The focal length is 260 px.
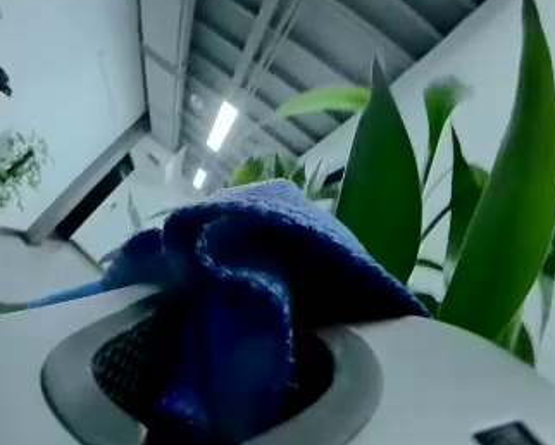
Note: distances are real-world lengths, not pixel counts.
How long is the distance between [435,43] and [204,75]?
2.677 m

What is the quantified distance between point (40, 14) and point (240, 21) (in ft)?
6.493

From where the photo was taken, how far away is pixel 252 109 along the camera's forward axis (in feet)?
10.154

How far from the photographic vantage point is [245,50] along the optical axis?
2.215 meters

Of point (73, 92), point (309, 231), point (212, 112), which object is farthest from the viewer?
point (212, 112)

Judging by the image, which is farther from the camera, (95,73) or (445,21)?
(95,73)

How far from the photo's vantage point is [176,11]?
5.577 ft

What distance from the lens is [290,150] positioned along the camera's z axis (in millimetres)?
3544

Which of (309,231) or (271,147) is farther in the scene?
(271,147)

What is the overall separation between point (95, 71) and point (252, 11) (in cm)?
230.5

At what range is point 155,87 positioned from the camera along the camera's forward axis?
312.6 centimetres

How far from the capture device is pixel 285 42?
2.011 metres

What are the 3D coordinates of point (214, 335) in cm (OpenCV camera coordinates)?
(-2.0, 3.9, 8.7)

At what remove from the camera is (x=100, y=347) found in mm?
75

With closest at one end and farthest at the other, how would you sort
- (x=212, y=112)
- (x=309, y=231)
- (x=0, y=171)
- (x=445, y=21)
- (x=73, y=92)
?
(x=309, y=231) → (x=445, y=21) → (x=0, y=171) → (x=73, y=92) → (x=212, y=112)

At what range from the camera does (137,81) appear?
11.652 feet

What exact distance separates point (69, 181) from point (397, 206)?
17.189 feet

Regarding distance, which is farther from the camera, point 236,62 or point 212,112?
point 212,112

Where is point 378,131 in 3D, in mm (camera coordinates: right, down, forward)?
(78, -64, 187)

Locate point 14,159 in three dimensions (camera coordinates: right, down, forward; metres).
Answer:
(-2.817, -0.483, 1.884)

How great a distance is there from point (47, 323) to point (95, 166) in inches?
210.16

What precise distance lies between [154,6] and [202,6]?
514 mm

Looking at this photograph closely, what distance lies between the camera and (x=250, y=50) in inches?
86.33
